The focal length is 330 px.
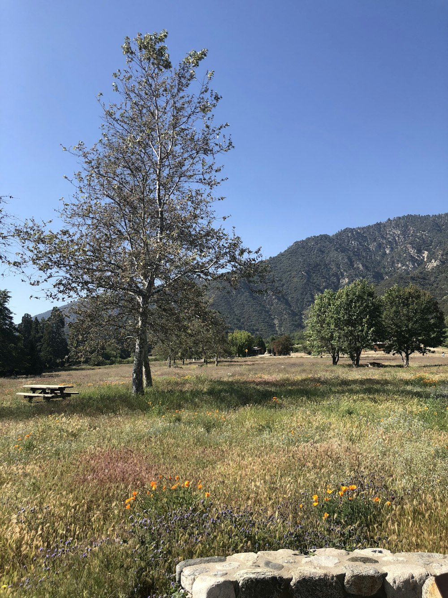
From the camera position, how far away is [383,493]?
4340 millimetres

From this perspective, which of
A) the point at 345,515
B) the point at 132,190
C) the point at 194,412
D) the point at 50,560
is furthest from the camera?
the point at 132,190

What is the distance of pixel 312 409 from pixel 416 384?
8.34 metres

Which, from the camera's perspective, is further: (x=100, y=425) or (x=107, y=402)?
(x=107, y=402)

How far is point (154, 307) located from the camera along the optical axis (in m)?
15.0

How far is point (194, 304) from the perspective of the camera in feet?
46.6

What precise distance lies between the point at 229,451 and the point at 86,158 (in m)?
13.0

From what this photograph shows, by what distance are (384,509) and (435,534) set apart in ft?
1.81

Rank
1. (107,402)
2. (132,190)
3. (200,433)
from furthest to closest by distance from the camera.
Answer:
(132,190)
(107,402)
(200,433)

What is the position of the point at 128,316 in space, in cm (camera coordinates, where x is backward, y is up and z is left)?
(-1497, -76, 427)

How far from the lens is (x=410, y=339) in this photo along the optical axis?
1555 inches

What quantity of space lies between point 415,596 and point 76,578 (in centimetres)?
278

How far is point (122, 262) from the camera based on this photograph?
13.0 m

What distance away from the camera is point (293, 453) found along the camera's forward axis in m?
5.81

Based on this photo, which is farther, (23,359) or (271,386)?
(23,359)

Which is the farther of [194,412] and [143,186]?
[143,186]

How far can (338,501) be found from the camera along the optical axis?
13.6 feet

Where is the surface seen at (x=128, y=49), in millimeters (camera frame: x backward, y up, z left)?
(-14148, 10585, 4038)

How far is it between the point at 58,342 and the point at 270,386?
211ft

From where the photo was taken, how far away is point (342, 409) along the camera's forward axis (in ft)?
31.2

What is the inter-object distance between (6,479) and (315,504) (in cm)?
443

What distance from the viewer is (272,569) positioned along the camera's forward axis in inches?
107

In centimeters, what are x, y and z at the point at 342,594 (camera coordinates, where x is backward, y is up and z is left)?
(-268, -237, -95)
